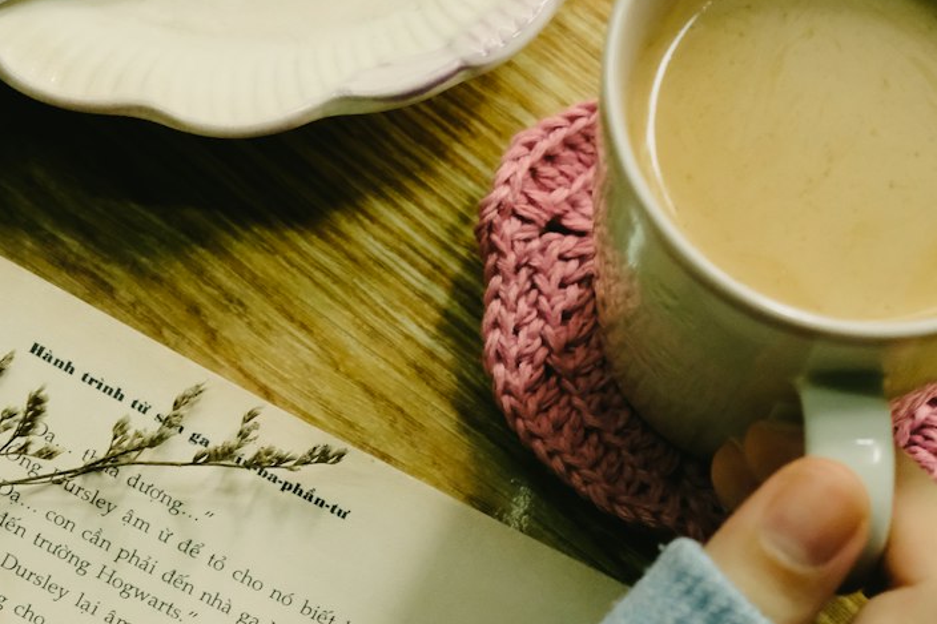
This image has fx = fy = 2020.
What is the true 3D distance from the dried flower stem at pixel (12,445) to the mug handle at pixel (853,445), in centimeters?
18
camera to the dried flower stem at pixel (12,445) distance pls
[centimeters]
43
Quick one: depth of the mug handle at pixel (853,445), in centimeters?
34
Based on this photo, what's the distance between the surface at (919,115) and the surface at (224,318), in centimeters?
15
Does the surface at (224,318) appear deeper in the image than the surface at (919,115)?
yes
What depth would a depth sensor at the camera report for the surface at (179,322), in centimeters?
44
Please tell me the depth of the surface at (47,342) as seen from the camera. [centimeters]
44
